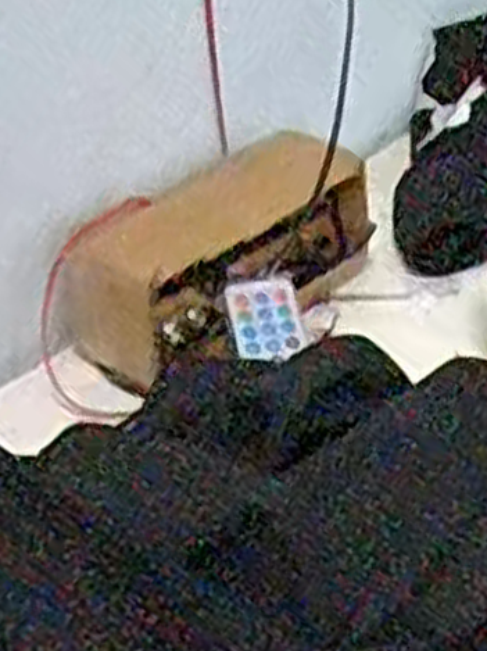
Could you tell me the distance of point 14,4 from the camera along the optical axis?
545 millimetres

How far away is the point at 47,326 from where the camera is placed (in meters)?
0.611

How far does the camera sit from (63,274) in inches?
23.60

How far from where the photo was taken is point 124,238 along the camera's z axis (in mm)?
608

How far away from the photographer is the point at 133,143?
25.88 inches

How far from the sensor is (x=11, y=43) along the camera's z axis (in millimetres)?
555

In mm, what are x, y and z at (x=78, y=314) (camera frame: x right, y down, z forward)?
(-88, -6, 612)

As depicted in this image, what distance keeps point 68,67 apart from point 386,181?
266 millimetres

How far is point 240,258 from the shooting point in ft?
2.072

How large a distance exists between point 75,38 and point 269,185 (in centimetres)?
14.2

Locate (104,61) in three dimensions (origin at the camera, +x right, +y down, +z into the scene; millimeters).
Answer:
(-74, -143, 617)

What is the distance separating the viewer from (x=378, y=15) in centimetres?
78.7

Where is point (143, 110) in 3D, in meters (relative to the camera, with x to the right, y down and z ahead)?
(-0.057, -0.125, 0.654)

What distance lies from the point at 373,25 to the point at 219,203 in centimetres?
22.7

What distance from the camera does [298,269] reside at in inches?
25.72
